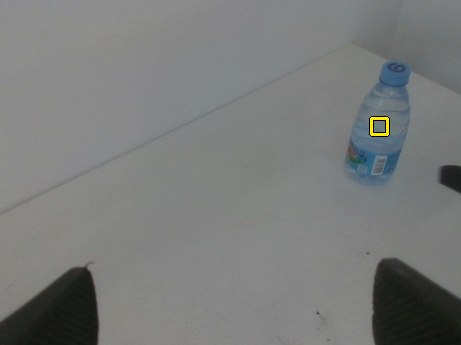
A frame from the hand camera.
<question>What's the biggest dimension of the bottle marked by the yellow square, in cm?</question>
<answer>15.0 centimetres</answer>
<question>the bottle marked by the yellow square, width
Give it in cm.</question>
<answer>6.1 centimetres</answer>
